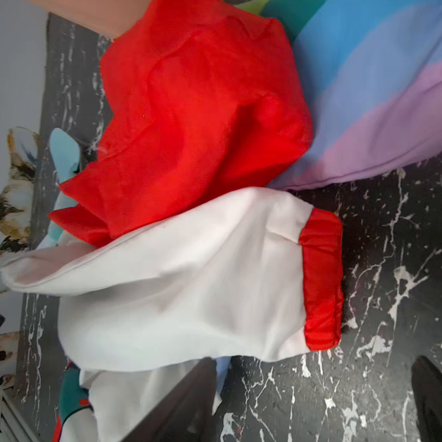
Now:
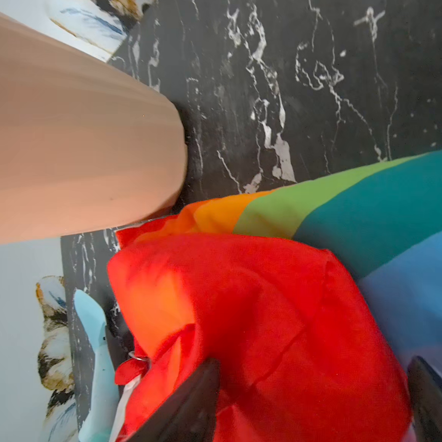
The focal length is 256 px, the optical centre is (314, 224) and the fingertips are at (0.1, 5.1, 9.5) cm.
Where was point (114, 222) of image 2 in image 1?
[112, 30]
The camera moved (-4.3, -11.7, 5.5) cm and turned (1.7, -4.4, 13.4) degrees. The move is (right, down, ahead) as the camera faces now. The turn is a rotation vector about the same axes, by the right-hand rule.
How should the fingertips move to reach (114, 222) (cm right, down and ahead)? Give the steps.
Match in image 1: (112, 30)
Lens distortion: small, but non-square pixels can throw off triangulation
Estimated depth: about 20.2 cm
Right of the camera = (x - centre x) * depth / focal length = (114 - 314) * 20.2 / 256 = -15.8 cm
Down from the camera = (y - centre y) * depth / focal length = (222 - 224) * 20.2 / 256 = -0.2 cm
Offset = (right, down, depth) - fingertips = (-15.8, -0.2, 20.2) - (0.1, 5.1, 9.5) = (-15.9, -5.3, 10.7) cm
Between the fingers? no
